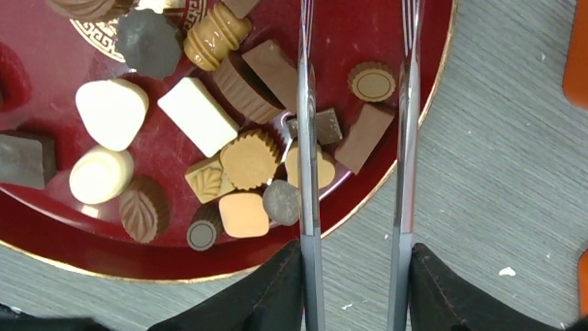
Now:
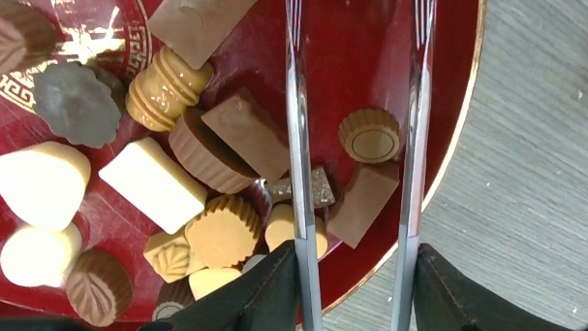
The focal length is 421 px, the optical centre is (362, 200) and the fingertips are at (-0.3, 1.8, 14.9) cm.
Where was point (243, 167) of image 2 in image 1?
[271, 98]
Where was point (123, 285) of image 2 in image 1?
[164, 208]
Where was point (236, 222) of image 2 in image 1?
[263, 147]
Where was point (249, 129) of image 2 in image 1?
[277, 67]
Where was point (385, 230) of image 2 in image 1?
[382, 156]
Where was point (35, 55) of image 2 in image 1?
[118, 7]
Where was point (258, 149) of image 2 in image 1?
[283, 84]
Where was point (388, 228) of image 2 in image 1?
[386, 153]
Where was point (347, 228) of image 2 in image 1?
[351, 155]
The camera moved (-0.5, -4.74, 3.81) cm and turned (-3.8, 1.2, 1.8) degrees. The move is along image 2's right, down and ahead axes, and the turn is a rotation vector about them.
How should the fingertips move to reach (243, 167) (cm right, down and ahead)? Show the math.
Same point in image 1: (271, 98)
Lens distortion: small
Corrected for the turn = (271, 98) rotated by (3.8, -1.2, -1.8) degrees = (256, 70)
Parallax in y = 70 - 167 = -97 px
Pixels from centre = 70 - 200 = -130 px
Depth = (focal length * move down - pixels from centre * move ahead) / parallax = (421 * (-4.74) - (-130) * 3.81) / (-97) = (-1995.54 - (-495.3)) / (-97) = -1500.24 / (-97) = 15.5 cm
Right of the camera = (x - centre x) * depth / focal length = (243 - 362) * 15.5 / 421 = -4.4 cm
Down from the camera = (y - centre y) * depth / focal length = (167 - 200) * 15.5 / 421 = -1.2 cm
From the fingertips = (right, down, depth) - fingertips = (-4.4, -1.2, 15.5) - (-0.3, 1.8, 14.9) = (-4.1, -3.0, 0.6) cm
Would the fingertips close on that exact spot? no
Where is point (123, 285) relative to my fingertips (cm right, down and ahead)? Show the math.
Same point in image 1: (164, 208)
Lens distortion: small
Corrected for the turn = (164, 208) rotated by (3.8, -1.2, -1.8) degrees = (153, 186)
Parallax in y = 186 - 285 = -99 px
Pixels from centre = 186 - 200 = -14 px
Depth = (focal length * move down - pixels from centre * move ahead) / parallax = (421 * (-4.74) - (-14) * 3.81) / (-99) = (-1995.54 - (-53.34)) / (-99) = -1942.2 / (-99) = 19.6 cm
Right of the camera = (x - centre x) * depth / focal length = (123 - 362) * 19.6 / 421 = -11.1 cm
Down from the camera = (y - centre y) * depth / focal length = (285 - 200) * 19.6 / 421 = 4.0 cm
From the fingertips = (right, down, depth) - fingertips = (-11.1, 4.0, 19.6) - (-0.3, 1.8, 14.9) = (-10.8, 2.2, 4.7) cm
Would the fingertips close on that exact spot? no
